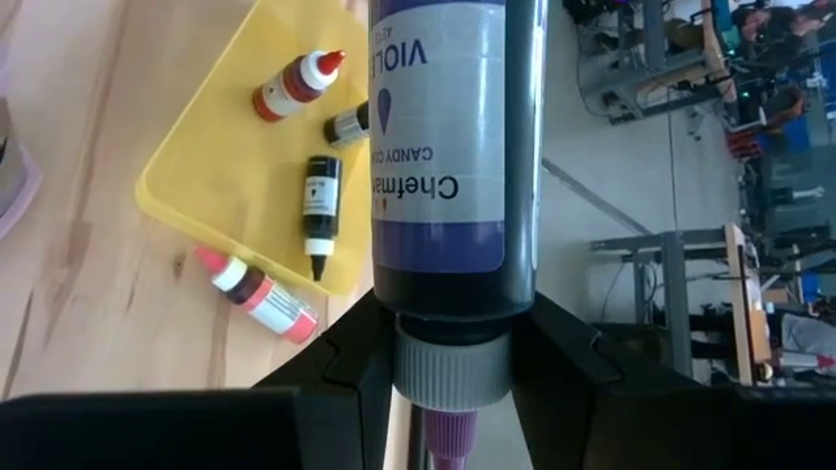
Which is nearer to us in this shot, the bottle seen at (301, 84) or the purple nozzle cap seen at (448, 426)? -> the purple nozzle cap
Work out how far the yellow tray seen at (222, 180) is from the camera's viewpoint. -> 37.2 centimeters
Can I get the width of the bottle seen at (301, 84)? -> 3.3 centimeters
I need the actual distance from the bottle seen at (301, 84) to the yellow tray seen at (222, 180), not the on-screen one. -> 11.0 centimeters
